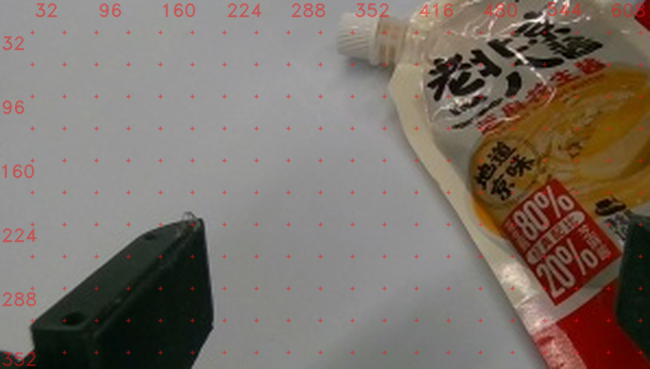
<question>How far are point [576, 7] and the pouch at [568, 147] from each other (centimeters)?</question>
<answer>6.9</answer>
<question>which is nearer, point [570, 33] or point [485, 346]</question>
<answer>point [485, 346]</answer>
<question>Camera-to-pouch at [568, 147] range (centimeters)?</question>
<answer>13.9</answer>
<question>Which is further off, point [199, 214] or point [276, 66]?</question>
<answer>point [276, 66]</answer>
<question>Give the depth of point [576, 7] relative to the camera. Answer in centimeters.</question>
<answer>17.5</answer>
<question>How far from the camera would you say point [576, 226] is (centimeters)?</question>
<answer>12.5</answer>
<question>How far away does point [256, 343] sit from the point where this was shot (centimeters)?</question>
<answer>14.8</answer>
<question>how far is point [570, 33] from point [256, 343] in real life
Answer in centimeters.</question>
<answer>15.5</answer>
